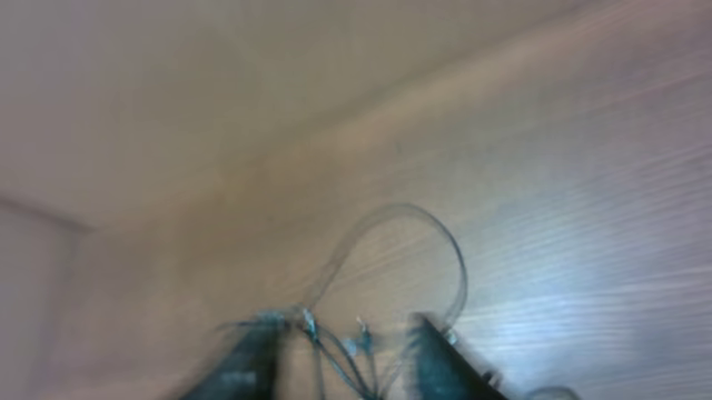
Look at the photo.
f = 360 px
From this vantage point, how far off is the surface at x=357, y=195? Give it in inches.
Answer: 22.6 inches.
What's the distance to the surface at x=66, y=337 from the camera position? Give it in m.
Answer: 0.802 meters.
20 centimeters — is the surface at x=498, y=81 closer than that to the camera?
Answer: No.
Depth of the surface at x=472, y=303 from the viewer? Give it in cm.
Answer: 43.4 centimeters.
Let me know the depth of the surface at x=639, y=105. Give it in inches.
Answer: 16.9 inches.
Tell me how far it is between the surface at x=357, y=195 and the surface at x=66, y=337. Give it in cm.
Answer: 76.0 centimeters.
